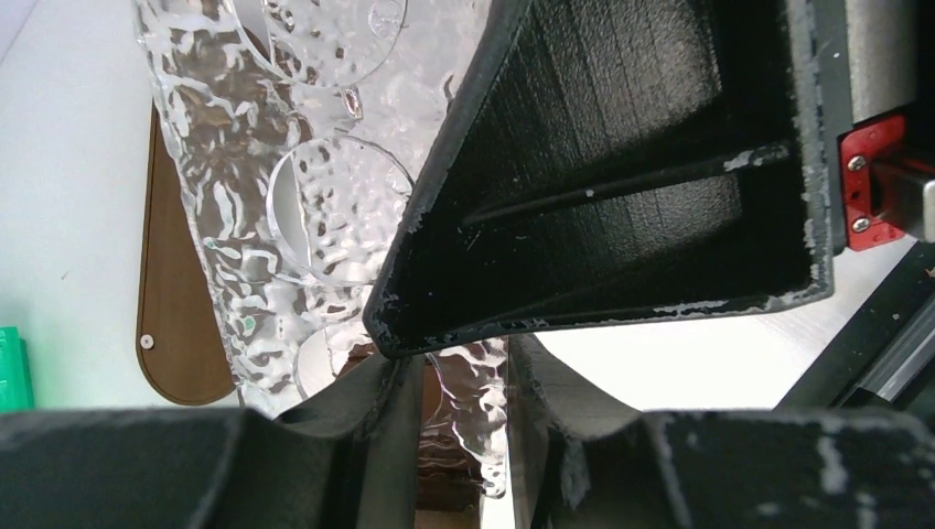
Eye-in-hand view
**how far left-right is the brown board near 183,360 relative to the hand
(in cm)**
left by 22.6

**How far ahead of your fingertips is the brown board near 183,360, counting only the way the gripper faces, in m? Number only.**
0.099

